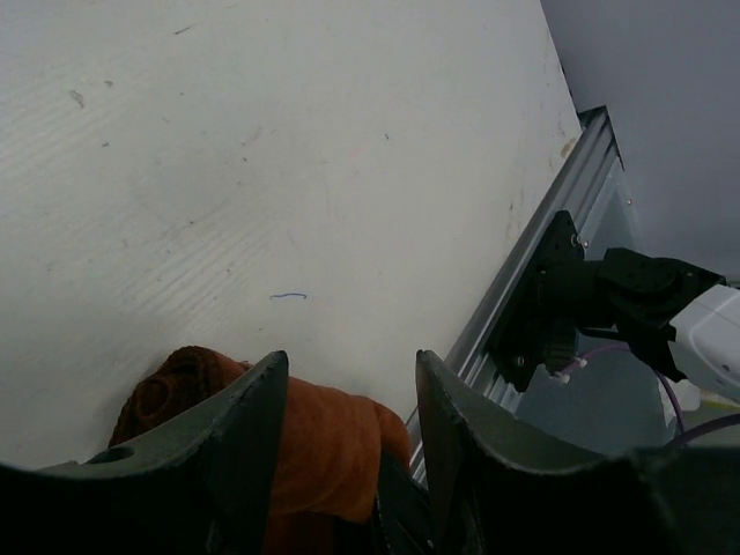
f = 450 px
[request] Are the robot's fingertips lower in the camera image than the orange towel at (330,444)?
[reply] no
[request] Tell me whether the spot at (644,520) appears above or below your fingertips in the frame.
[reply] below
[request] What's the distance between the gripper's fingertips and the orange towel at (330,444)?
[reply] 67 mm
